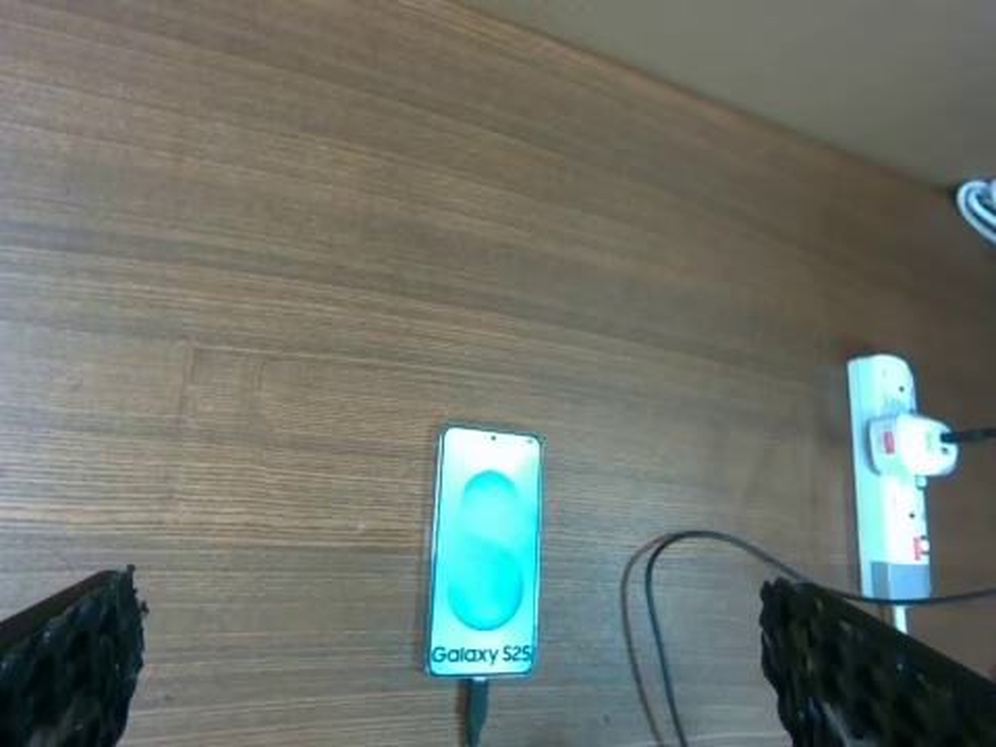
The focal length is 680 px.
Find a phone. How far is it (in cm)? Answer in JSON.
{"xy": [490, 459], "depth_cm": 42.0}
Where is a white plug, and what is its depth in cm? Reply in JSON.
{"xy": [909, 453], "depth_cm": 52.2}
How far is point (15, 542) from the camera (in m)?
0.318
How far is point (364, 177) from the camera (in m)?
0.431
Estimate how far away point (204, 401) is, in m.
0.365
